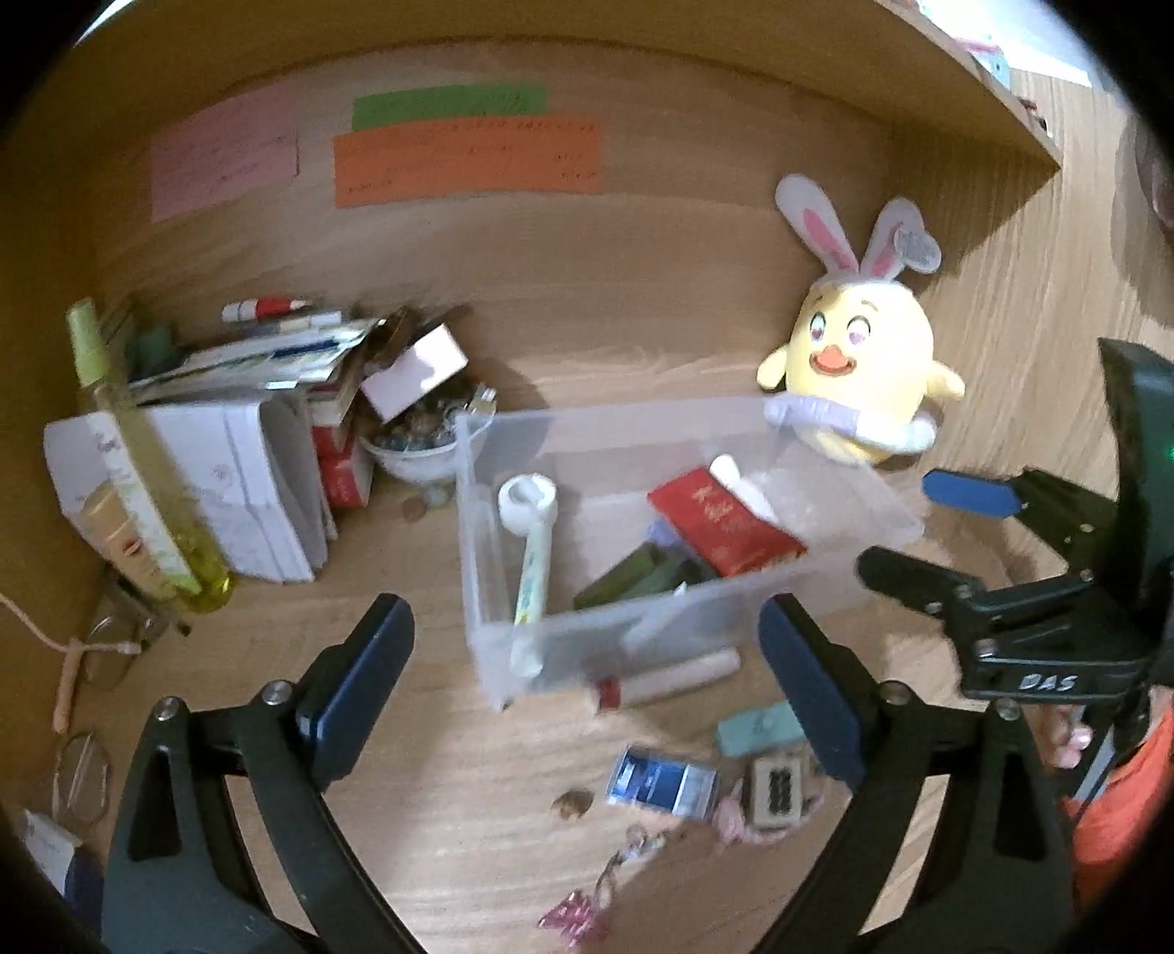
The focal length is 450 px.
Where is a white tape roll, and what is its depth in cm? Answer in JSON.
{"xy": [527, 498], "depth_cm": 30.2}
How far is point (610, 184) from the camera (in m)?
0.307
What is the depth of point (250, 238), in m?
0.243
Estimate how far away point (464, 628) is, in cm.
24.3
